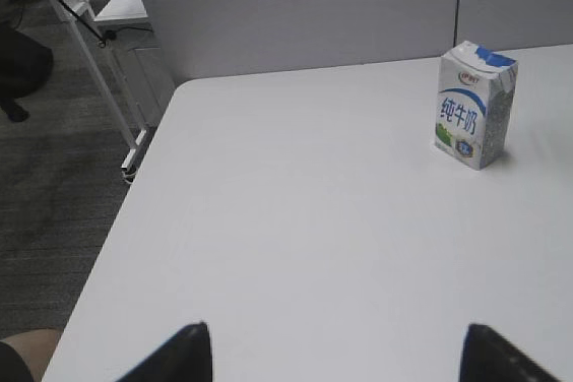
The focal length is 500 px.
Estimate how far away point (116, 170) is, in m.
1.62
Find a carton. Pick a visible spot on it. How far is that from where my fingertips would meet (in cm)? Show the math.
Where the fingertips would meet: pixel (332, 358), depth ≈ 12.0 cm
Carton: pixel (475, 105), depth ≈ 44.4 cm
Forward = object depth - fingertip depth = 44.4 - 12.0 = 32.4 cm
Right of the fingertips ≈ 13.3 cm
Down from the fingertips ≈ -14.0 cm
Straight-line distance = sqrt(forward^2 + right^2 + down^2) = sqrt(32.4^2 + 13.3^2 + (-14.0)^2) = 37.7 cm
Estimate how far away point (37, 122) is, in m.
1.88
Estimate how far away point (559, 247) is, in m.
0.42
